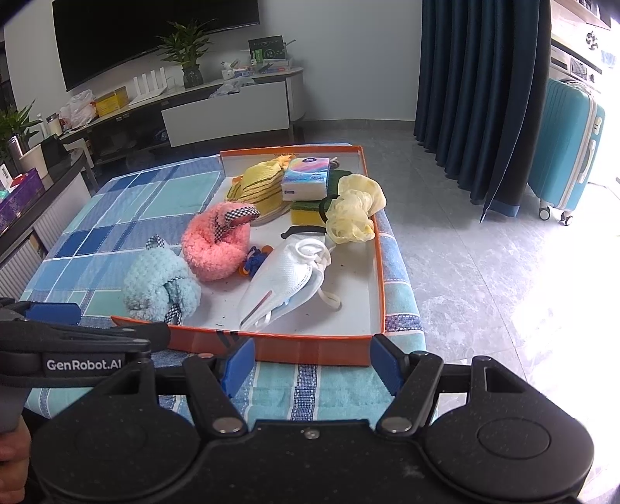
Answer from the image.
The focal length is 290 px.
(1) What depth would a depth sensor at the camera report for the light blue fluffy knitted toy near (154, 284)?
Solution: Approximately 22.3 cm
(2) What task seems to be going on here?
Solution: Sorting or picking up items from a tray
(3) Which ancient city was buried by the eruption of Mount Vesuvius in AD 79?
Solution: The Roman city of Pompeii was buried by the eruption.
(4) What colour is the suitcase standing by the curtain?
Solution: Light blue
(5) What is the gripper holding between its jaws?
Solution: Nothing
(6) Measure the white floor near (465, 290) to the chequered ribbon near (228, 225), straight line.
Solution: Approximately 71.1 cm
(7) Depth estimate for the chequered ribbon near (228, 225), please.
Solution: Approximately 28.0 cm
